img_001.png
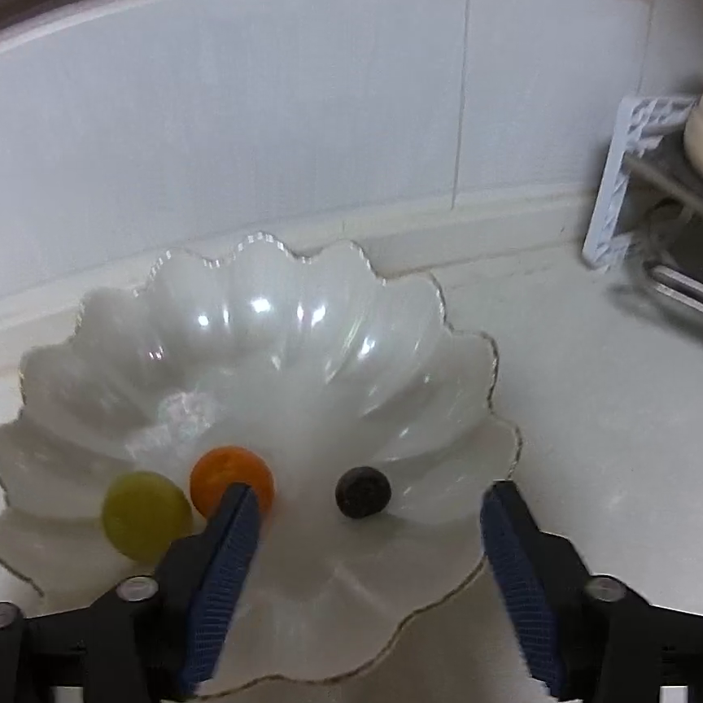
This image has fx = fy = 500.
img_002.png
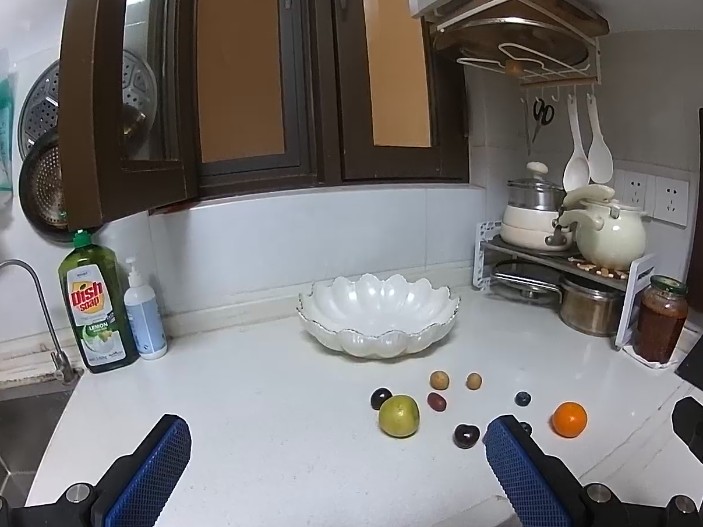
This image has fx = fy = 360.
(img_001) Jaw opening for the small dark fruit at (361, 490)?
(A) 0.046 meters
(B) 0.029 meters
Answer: (B)
